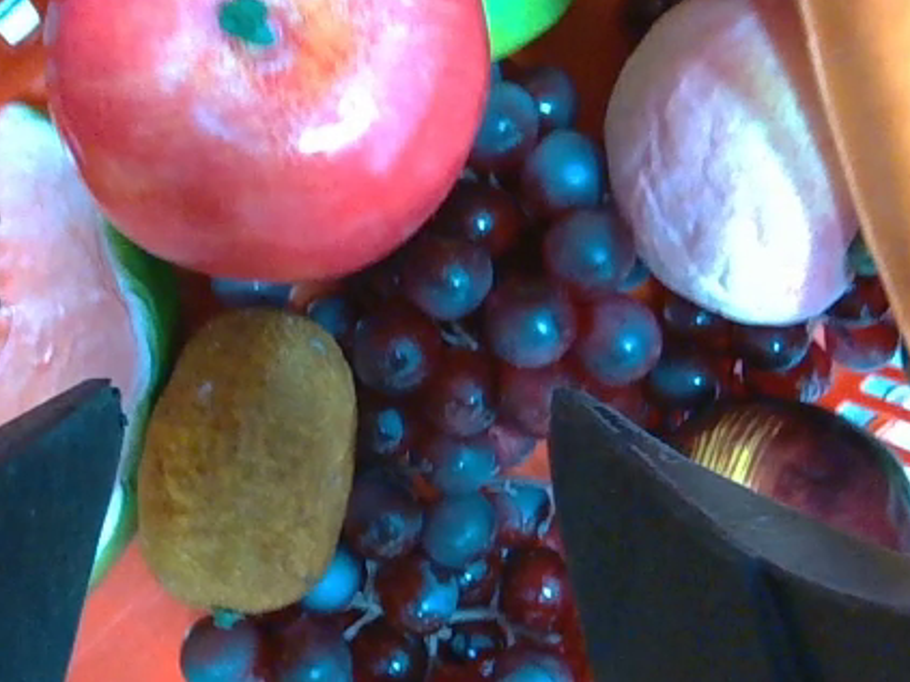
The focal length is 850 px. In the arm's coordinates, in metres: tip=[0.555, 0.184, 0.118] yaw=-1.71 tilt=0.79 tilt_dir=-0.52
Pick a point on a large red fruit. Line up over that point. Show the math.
Large red fruit: pixel (267, 39)
Going straight down, the gripper lands at: (295, 371)
Error right in the image: about -0.016 m
Error up in the image: about 0.059 m
Image right, in the arm's axes = (cos(yaw), sin(yaw)) = (cos(-1.71), sin(-1.71)) = (-0.139, -0.990)
Image up, in the arm's axes = (-sin(yaw), cos(yaw)) = (0.990, -0.139)
Move = error right * image right + error up * image up = -0.016 * (-0.139, -0.990) + 0.059 * (0.990, -0.139) = (0.061, 0.008) m
New position = tip + move = (0.555, 0.184) + (0.061, 0.008) = (0.616, 0.192) m
Distance to move = sqrt(0.061^2 + 0.008^2) = 0.062 m
Lined up before moving (within 0.02 m)? 0.062 >= 0.02, so no
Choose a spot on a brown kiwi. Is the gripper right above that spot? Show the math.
Brown kiwi: pixel (248, 461)
Going straight down, the gripper lands at: (295, 371)
Error right in the image: about -0.011 m
Error up in the image: about -0.017 m
Image right, in the arm's axes = (cos(yaw), sin(yaw)) = (cos(-1.71), sin(-1.71)) = (-0.139, -0.990)
Image up, in the arm's axes = (-sin(yaw), cos(yaw)) = (0.990, -0.139)
Move = error right * image right + error up * image up = -0.011 * (-0.139, -0.990) + (-0.017) * (0.990, -0.139) = (-0.015, 0.013) m
New position = tip + move = (0.555, 0.184) + (-0.015, 0.013) = (0.540, 0.197) m
Distance to move = sqrt((-0.015)^2 + 0.013^2) = 0.01985 m
Lined up (within 0.02 m)? 0.01985 < 0.02, so yes
